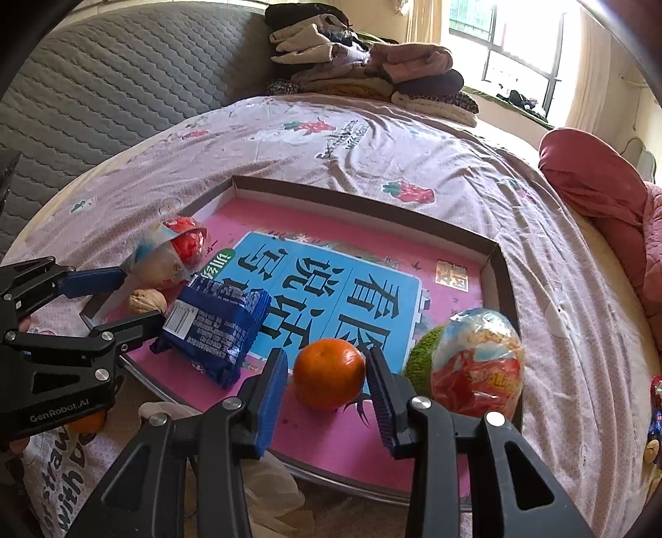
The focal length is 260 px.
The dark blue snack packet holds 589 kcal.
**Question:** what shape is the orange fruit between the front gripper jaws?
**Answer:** round, roughly a sphere

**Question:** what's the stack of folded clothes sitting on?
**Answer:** the bed

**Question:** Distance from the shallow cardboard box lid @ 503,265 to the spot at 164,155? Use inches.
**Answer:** 22.4 inches

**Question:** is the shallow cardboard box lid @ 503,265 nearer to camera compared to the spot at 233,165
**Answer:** Yes

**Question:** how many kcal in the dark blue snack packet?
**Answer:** 589 kcal

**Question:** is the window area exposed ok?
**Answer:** no, it's blown out

